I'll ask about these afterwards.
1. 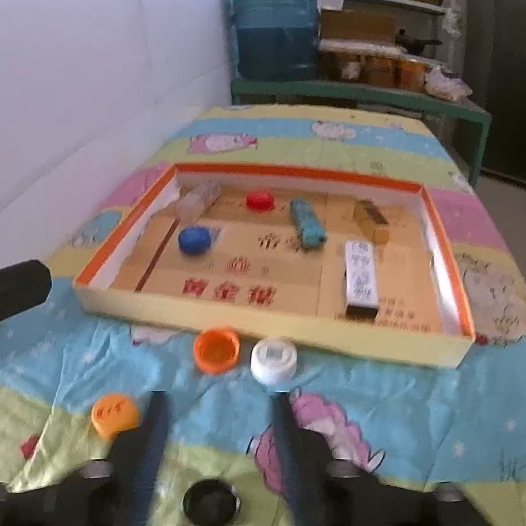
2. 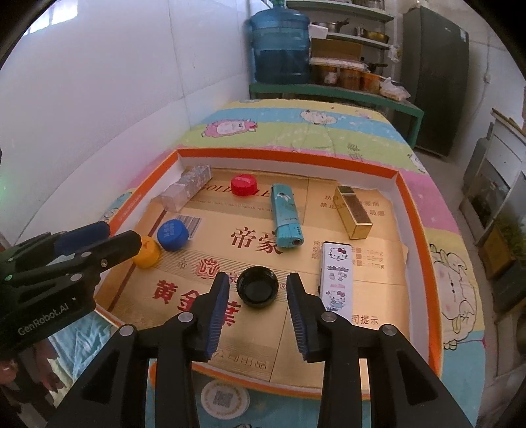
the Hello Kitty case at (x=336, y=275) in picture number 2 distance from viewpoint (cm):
14.0
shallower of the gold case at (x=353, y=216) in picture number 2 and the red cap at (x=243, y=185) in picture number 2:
gold case
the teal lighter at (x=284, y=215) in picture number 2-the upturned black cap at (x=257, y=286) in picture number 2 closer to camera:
upturned black cap
